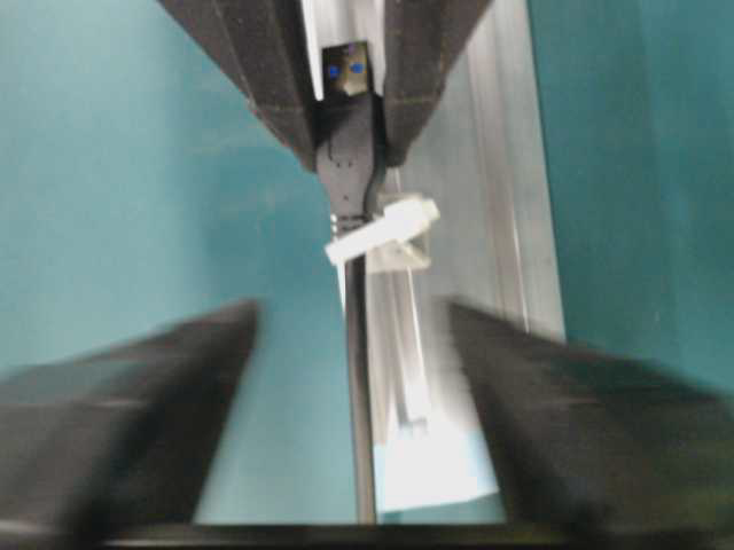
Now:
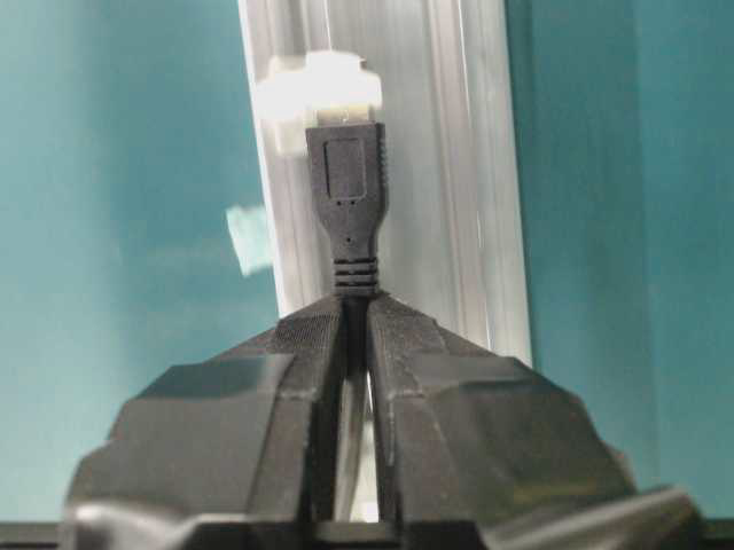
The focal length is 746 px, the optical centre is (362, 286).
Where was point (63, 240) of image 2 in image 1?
[135, 64]
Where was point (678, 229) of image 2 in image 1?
[683, 53]
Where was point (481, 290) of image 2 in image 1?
[502, 84]
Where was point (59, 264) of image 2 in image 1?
[130, 85]
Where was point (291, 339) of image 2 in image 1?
on the gripper
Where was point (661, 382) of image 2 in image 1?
[678, 197]
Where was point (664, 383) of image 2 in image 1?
[681, 198]
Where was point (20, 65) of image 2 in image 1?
out of view
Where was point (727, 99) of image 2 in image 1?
out of view
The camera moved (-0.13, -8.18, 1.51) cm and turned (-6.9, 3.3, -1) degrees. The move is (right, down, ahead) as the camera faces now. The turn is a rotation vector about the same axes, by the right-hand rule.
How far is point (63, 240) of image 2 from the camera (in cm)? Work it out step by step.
In image 1: (135, 64)
Lens distortion: small
Without the rotation = (135, 64) rotated by (6.9, -3.3, 1) degrees = (80, -48)
Disparity in y = -48 - 240 = -288 px
Pixels from centre = -48 - 286 = -334 px
Depth = (focal length * move down - pixels from centre * move ahead) / disparity = (746 * (-8.18) - (-334) * 1.51) / (-288) = (-6102.28 - (-504.34)) / (-288) = -5597.94 / (-288) = 19.4 cm
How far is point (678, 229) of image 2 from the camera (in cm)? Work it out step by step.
In image 1: (683, 53)
Lens distortion: small
Without the rotation = (683, 53) rotated by (6.9, -3.3, 1) degrees = (651, -38)
Disparity in y = -38 - 229 = -267 px
Pixels from centre = -38 - 286 = -324 px
Depth = (focal length * move down - pixels from centre * move ahead) / disparity = (746 * (-8.18) - (-324) * 1.51) / (-267) = (-6102.28 - (-489.24)) / (-267) = -5613.04 / (-267) = 21.0 cm
